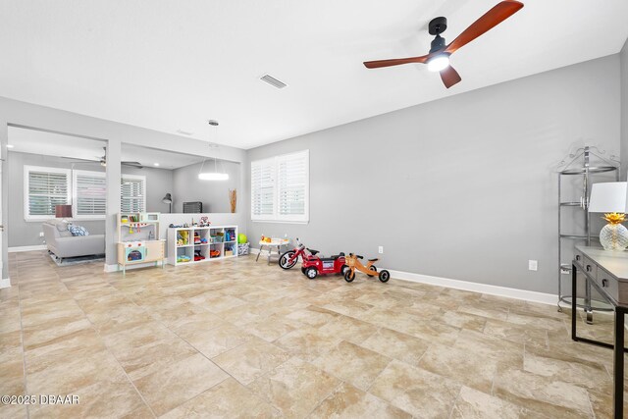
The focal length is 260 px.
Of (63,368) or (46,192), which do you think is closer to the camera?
(63,368)

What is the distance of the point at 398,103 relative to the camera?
4.07 m

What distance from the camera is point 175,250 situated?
5.36 m

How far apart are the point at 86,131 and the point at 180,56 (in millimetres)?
3112

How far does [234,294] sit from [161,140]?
3.98 meters

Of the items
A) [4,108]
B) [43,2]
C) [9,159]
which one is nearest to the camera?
[43,2]

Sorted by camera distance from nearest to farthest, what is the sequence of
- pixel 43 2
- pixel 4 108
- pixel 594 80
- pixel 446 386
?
pixel 446 386 → pixel 43 2 → pixel 594 80 → pixel 4 108

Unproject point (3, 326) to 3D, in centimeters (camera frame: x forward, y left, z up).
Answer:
(252, 307, -115)

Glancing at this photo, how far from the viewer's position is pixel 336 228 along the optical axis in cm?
511

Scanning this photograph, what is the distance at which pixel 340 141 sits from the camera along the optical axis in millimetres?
5062

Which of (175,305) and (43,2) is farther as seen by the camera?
(175,305)

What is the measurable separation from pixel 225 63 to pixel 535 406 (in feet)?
13.0

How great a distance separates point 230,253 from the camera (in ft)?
20.8

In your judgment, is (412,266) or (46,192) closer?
(412,266)

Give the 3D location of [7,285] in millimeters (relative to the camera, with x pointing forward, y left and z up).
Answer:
(3828, 4592, -1131)

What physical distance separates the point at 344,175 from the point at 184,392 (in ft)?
13.4

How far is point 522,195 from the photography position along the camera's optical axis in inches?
129

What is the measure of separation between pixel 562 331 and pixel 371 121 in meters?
3.77

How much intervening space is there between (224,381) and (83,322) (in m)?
1.97

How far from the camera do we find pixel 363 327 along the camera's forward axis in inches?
98.7

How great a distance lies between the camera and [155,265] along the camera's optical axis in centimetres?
537

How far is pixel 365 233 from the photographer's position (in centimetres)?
470

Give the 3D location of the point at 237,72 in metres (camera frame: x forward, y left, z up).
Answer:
(3.15, 0.94, 1.69)
